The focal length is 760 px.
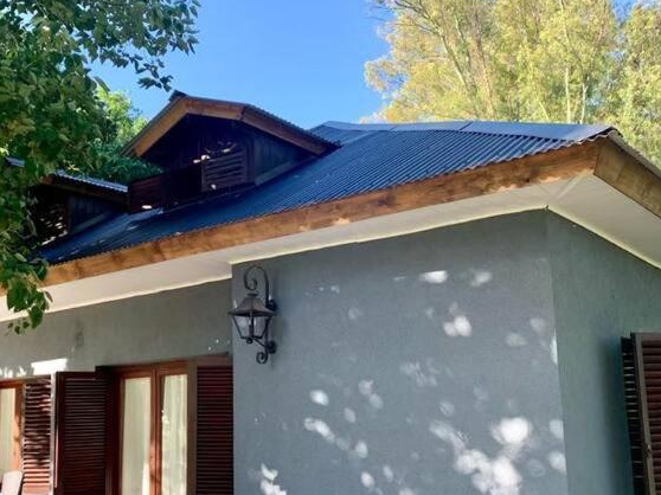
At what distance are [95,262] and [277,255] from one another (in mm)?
1796

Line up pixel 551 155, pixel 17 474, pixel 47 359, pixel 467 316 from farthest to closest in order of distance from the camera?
pixel 47 359 > pixel 17 474 > pixel 467 316 > pixel 551 155

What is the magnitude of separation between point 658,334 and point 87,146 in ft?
18.3

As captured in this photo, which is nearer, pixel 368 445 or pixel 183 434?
pixel 368 445

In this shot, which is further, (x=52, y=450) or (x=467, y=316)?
(x=52, y=450)

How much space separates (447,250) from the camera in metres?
5.92

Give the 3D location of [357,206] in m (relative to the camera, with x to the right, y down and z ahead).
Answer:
(0.18, -0.29, 5.56)

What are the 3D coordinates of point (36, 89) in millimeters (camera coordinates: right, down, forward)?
(-2317, -1247, 5852)

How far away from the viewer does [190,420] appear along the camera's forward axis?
725 cm

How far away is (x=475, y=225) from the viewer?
583 cm

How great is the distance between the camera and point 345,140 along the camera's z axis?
9083mm

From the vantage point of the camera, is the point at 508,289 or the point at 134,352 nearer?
the point at 508,289

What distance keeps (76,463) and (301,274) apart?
394 cm

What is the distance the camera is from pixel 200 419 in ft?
23.6

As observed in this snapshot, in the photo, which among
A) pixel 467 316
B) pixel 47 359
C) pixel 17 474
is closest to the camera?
pixel 467 316

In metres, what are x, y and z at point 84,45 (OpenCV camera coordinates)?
(-2.18, -1.79, 6.66)

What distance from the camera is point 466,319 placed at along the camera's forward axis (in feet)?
18.8

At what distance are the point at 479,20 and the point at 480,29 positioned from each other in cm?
26

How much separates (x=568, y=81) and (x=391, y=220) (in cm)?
1863

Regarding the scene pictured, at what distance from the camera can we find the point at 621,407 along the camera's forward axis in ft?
20.5

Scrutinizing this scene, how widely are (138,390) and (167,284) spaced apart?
5.04 feet

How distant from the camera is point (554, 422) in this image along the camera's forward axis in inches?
207

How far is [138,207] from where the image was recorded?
10054 millimetres
